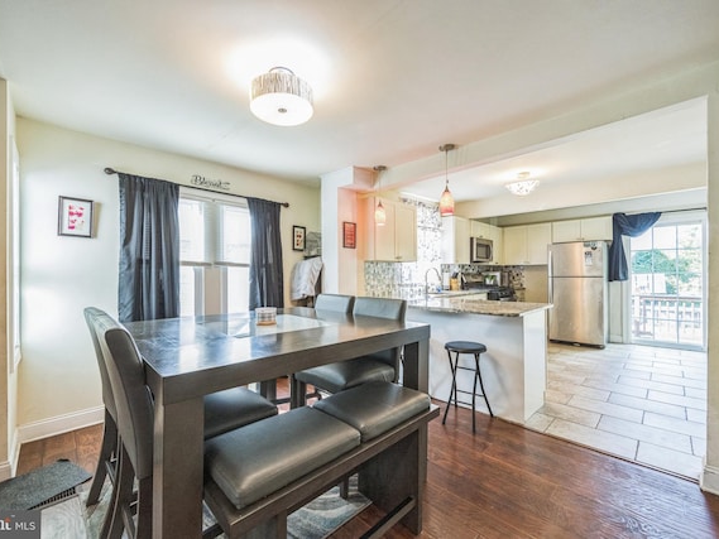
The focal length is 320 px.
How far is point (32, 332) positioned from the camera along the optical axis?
2.45 m

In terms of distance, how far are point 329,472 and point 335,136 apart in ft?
8.29

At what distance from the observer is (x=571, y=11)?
1.45 metres

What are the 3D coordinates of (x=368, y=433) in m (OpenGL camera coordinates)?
(0.04, -0.68, -1.32)

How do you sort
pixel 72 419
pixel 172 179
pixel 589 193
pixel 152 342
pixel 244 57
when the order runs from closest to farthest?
pixel 152 342 < pixel 244 57 < pixel 72 419 < pixel 172 179 < pixel 589 193

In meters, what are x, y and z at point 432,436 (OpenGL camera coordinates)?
(0.56, -1.28, -2.43)

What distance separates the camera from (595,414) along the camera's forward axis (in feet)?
9.00

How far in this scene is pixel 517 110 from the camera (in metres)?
2.36

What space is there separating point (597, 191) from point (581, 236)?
1.42 m

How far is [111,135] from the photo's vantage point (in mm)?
2716

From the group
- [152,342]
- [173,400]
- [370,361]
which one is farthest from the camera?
[370,361]

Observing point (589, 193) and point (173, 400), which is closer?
point (173, 400)

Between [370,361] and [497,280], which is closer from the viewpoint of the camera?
[370,361]

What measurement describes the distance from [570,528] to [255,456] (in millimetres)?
1594

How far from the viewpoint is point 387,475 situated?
1.67m

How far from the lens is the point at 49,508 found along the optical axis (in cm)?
167

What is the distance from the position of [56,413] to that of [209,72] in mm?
2865

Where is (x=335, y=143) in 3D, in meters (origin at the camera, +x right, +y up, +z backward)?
(-0.22, 1.17, -2.93)

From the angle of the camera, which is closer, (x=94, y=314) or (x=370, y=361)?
(x=94, y=314)

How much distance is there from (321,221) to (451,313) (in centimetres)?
205

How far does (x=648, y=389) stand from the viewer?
333 centimetres

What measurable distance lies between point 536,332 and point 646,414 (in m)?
1.13

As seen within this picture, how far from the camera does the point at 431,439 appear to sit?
237 centimetres
